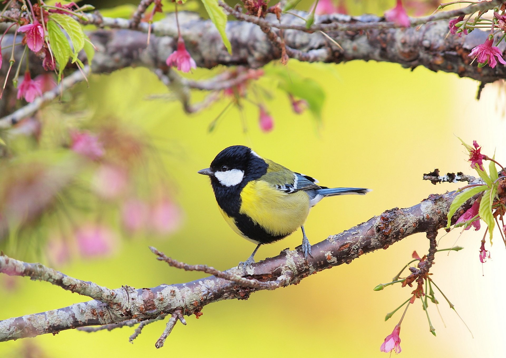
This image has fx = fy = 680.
Input: Report the longest visible dimension of the green leaf seen at column 299, row 88. Measure in cm.
Output: Roughly 5.3 centimetres.
Input: At what distance from the camera does the green leaf seen at column 299, row 88 appear in cm?
Output: Roughly 54.1 centimetres.
Input: Straight-line distance, the great tit seen at column 264, row 197 to the green leaf seen at column 299, row 88 in cm?
Output: Roughly 9.5 centimetres.
Input: Work out how far the great tit is from the camera's viewpoint. Measure in cm.
Output: Roughly 51.5 centimetres.
